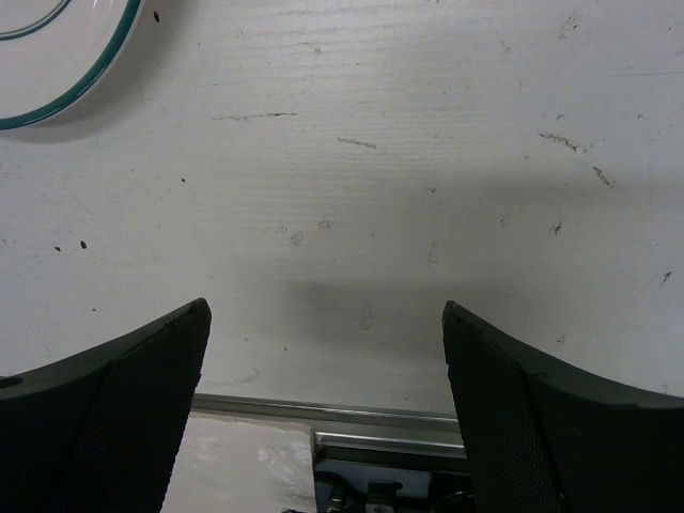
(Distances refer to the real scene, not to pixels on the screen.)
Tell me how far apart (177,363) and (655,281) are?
0.19m

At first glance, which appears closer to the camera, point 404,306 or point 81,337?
point 404,306

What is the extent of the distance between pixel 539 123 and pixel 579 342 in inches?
4.07

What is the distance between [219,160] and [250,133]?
20 millimetres

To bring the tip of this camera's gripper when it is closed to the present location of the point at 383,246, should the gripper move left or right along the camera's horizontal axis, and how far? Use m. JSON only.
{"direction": "right", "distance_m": 0.025}

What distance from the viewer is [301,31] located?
160 millimetres

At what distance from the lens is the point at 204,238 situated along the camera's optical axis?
0.672 ft

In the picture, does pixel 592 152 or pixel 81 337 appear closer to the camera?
pixel 592 152

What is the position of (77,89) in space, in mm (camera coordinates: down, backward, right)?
(-68, -163, -104)

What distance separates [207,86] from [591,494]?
0.18 metres

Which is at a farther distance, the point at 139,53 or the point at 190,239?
the point at 190,239

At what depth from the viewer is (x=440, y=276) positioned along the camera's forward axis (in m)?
0.19

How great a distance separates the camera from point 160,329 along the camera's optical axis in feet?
0.36

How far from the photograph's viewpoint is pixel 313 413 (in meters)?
0.24

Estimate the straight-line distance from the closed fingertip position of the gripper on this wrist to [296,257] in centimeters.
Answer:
5.7

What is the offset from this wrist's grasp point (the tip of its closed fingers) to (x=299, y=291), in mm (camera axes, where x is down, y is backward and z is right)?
(-3, -58, -15)

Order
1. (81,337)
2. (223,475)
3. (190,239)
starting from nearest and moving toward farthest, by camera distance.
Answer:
(190,239)
(81,337)
(223,475)

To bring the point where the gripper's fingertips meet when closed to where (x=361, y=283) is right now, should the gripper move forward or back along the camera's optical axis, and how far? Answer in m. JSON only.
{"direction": "forward", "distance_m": 0.051}

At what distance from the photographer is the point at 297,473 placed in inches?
9.99

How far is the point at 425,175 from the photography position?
175 mm

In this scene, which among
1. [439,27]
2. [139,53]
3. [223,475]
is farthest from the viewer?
[223,475]

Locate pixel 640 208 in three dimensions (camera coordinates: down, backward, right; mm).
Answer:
(-22, -165, 119)

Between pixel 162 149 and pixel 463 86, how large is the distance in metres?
0.13

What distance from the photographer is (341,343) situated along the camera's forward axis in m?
0.22

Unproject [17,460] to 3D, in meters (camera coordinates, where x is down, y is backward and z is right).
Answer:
(0.029, -0.062, -0.048)

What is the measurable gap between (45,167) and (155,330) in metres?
0.15

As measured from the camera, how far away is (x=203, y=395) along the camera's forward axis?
25.0 cm
